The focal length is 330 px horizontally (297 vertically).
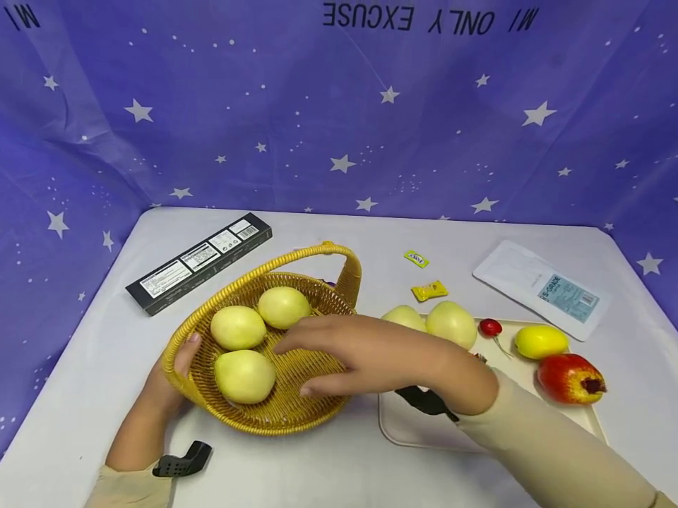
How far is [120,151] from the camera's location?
0.56 m

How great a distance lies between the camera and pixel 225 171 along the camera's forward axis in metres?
0.63

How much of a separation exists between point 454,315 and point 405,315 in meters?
0.07

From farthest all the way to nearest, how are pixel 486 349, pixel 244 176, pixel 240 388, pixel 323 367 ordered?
pixel 244 176
pixel 486 349
pixel 323 367
pixel 240 388

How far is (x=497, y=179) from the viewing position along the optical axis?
0.66 meters

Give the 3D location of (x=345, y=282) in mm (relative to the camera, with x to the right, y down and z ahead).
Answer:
(8, 44, 465)

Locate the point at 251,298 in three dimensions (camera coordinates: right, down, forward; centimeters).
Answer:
(-14.4, 8.1, 53.2)

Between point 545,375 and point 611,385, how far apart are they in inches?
6.67

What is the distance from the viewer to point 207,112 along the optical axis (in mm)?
512

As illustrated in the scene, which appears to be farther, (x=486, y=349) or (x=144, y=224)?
(x=144, y=224)

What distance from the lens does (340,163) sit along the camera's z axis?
0.60 metres

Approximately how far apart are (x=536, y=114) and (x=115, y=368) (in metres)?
0.79

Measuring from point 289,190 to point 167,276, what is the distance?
29.6 cm

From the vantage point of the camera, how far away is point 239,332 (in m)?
0.47

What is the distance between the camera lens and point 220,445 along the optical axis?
1.431 ft

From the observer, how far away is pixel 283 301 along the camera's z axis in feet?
1.67

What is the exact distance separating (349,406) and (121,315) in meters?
0.40

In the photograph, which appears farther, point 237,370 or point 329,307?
point 329,307

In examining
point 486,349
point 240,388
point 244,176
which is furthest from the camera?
point 244,176

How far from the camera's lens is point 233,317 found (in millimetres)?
478

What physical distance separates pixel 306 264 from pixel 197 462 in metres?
0.39

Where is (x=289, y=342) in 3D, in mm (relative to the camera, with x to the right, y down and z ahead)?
(-51, 101, 335)

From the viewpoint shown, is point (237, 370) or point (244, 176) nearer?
point (237, 370)
